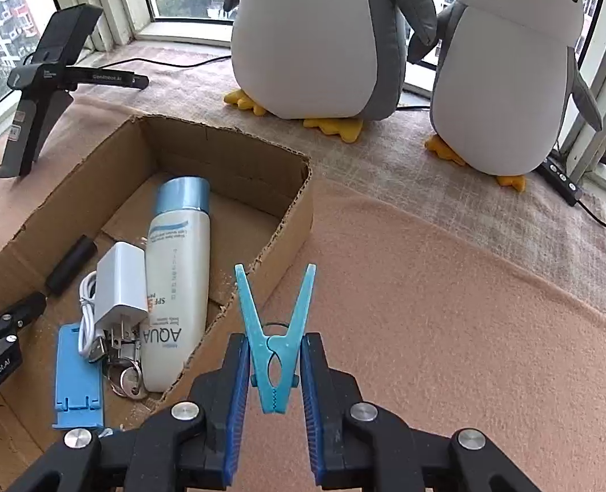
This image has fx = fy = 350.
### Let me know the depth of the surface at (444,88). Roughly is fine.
Approx. 26cm

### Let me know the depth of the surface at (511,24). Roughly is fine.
Approx. 19cm

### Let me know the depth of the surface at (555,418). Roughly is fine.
Approx. 18cm

